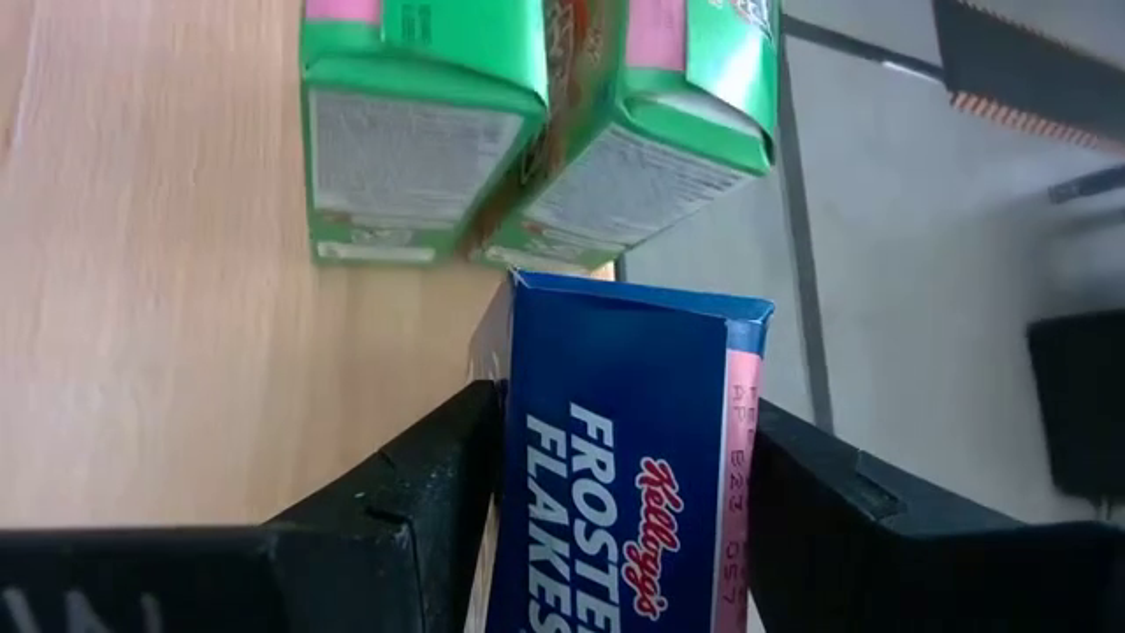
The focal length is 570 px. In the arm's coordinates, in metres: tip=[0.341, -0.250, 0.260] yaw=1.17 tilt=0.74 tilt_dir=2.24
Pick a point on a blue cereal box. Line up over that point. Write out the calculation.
Blue cereal box: pixel (626, 359)
Spot straight below the gripper: (614, 409)
Gap right in the image: about -0.014 m (measured parallel to the ground, though from here the point appears right of the landing spot)
Gap up in the image: about 0.003 m
Image right, in the arm's axes = (cos(yaw), sin(yaw)) = (cos(1.17), sin(1.17)) = (0.390, 0.921)
Image up, in the arm's axes = (-sin(yaw), cos(yaw)) = (-0.921, 0.390)
Move = gap right * image right + gap up * image up = -0.014 * (0.390, 0.921) + 0.003 * (-0.921, 0.390) = (-0.008, -0.012) m
Goal = tip + move = (0.341, -0.250) + (-0.008, -0.012) = (0.333, -0.262) m
Distance to move = sqrt((-0.008)^2 + (-0.012)^2) = 0.014 m
Already lined up (within 0.02 m)? 0.014 < 0.02, so yes
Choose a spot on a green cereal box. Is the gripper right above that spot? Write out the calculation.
Green cereal box: pixel (654, 141)
Spot straight below the gripper: (614, 409)
Gap right in the image: about 0.005 m
Gap up in the image: about 0.053 m
Image right, in the arm's axes = (cos(yaw), sin(yaw)) = (cos(1.17), sin(1.17)) = (0.390, 0.921)
Image up, in the arm's axes = (-sin(yaw), cos(yaw)) = (-0.921, 0.390)
Move = gap right * image right + gap up * image up = 0.005 * (0.390, 0.921) + 0.053 * (-0.921, 0.390) = (-0.047, 0.025) m
Goal = tip + move = (0.341, -0.250) + (-0.047, 0.025) = (0.294, -0.225) m
Distance to move = sqrt((-0.047)^2 + 0.025^2) = 0.053 m
Lined up (within 0.02 m)? 0.053 >= 0.02, so no
